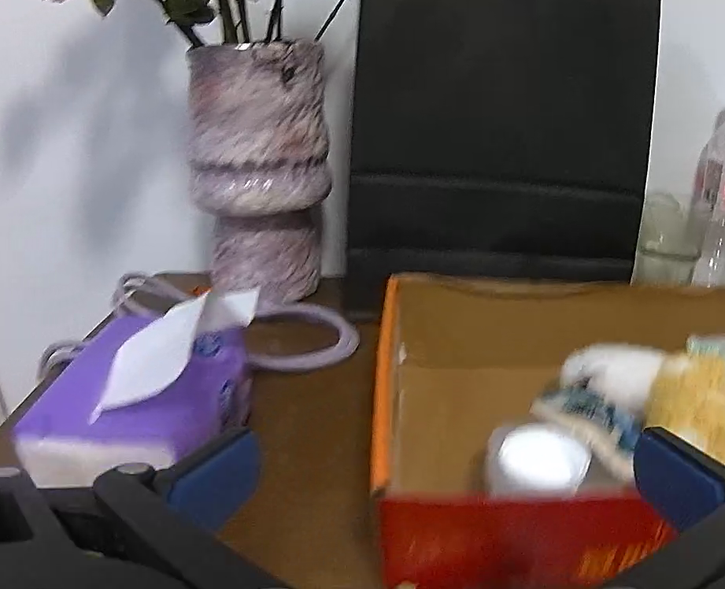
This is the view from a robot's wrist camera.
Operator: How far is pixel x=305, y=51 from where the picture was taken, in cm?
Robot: 46.8 cm
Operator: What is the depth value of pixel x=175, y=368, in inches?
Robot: 10.2 in
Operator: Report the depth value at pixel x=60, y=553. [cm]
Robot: 6.6 cm
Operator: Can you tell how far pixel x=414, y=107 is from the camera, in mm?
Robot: 460 mm
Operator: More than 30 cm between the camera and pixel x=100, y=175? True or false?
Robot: True
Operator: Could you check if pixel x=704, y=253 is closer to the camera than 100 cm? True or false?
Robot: True
